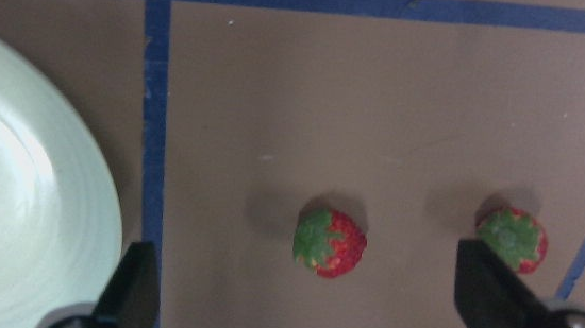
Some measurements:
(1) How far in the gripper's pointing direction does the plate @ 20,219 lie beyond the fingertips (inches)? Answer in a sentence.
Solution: In the pointing direction, the distance still to close between the jaws and the plate @ 20,219 is 2.2 in.
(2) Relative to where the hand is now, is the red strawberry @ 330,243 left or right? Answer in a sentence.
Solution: From the hand's current position, the red strawberry @ 330,243 is to the right.
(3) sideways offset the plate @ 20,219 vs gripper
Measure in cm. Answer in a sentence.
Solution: The side-to-side move that centers the gripper on the plate @ 20,219 is 12.2 cm left.
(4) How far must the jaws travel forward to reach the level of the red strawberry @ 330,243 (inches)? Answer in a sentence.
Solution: To be level with the red strawberry @ 330,243, the gripper must still advance 2.3 in.
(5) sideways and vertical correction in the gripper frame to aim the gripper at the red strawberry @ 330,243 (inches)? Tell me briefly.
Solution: Move the gripper 0.6 in right and 0.9 in down.
